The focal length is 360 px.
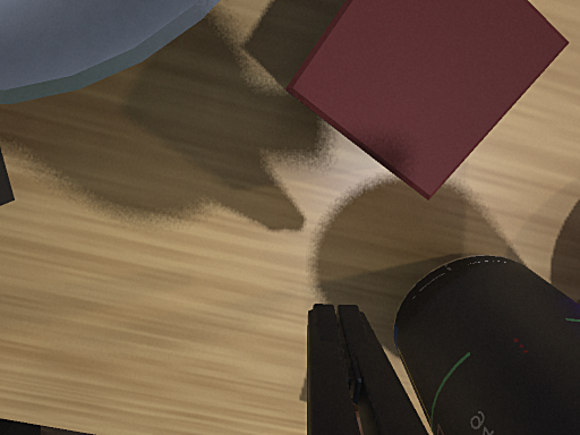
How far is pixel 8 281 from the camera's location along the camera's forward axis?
5.81 inches

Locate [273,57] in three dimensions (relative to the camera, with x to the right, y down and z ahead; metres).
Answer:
(-0.006, -0.054, 0.121)

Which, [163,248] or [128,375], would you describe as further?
[128,375]

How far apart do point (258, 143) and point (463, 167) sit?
0.077 meters

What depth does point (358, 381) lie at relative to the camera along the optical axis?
74mm

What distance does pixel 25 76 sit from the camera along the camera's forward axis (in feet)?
0.282

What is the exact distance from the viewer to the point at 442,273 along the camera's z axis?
13.8 cm

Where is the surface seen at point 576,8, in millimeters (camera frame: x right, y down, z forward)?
(94, -69, 117)

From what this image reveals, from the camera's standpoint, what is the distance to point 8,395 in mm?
168

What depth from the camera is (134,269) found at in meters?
0.146

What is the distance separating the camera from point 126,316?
0.505 ft

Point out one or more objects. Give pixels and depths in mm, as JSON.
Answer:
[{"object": "cube", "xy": [424, 77], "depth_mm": 81}]

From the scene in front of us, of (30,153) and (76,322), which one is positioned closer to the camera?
(30,153)

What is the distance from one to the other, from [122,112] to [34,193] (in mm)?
48

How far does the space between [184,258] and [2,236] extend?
7.1 cm

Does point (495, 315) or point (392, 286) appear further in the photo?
point (392, 286)

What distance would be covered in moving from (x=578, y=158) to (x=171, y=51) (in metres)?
0.152

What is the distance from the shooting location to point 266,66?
12.1 cm
